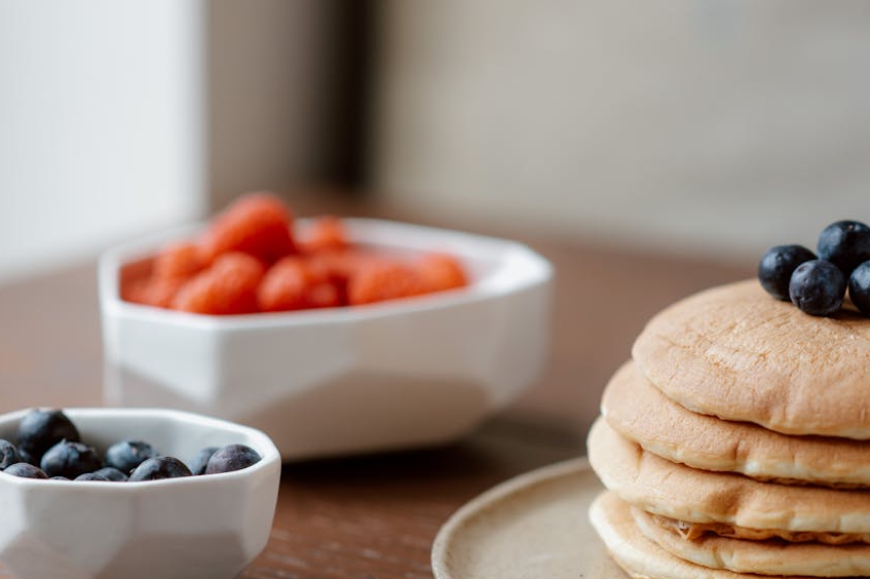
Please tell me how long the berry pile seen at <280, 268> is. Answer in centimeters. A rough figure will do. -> 11 cm
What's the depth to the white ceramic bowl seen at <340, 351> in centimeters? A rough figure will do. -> 58 cm
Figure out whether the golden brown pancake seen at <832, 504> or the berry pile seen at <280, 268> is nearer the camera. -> the golden brown pancake
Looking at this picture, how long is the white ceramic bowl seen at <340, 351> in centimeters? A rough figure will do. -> 14 cm
